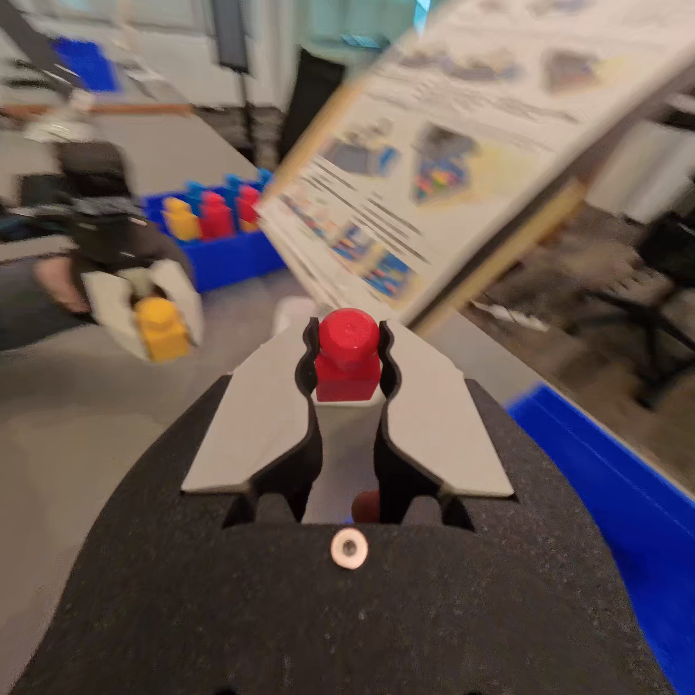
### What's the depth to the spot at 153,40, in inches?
132.4

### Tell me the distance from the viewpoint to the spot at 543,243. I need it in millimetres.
2360

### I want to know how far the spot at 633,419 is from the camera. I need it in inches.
52.1

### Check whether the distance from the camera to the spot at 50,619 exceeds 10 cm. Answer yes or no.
yes

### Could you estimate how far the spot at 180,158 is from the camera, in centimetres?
107.5

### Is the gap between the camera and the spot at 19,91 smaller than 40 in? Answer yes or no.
no

